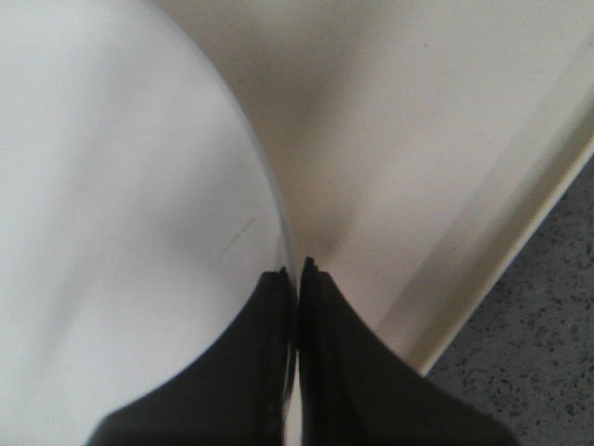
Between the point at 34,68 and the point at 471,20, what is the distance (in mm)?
151

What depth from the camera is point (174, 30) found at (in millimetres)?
157

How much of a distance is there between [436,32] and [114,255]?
137 millimetres

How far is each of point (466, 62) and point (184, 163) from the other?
102 mm

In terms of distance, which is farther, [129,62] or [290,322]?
[129,62]

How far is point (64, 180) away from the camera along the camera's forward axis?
16.7 centimetres

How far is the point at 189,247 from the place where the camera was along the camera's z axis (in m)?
0.161

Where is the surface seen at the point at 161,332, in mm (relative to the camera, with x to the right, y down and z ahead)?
(-48, 46, 163)

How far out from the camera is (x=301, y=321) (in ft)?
0.370

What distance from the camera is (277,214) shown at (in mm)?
157

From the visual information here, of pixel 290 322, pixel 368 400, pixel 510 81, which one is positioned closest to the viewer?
pixel 368 400

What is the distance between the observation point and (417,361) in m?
0.162

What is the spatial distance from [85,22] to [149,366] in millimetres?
122

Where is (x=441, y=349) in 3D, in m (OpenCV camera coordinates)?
(0.051, 0.052, 0.163)

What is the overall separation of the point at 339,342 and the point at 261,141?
3.63 inches

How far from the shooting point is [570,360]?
159 mm

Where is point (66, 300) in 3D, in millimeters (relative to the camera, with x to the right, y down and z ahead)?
(-86, 36, 170)

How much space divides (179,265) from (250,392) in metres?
0.103

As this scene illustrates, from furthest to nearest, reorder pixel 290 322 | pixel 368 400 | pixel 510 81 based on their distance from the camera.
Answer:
pixel 510 81 > pixel 290 322 > pixel 368 400

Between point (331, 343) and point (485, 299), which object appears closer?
point (331, 343)

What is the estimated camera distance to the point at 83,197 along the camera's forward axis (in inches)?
6.55

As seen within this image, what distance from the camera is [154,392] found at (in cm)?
6.6

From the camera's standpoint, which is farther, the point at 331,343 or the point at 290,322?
the point at 290,322
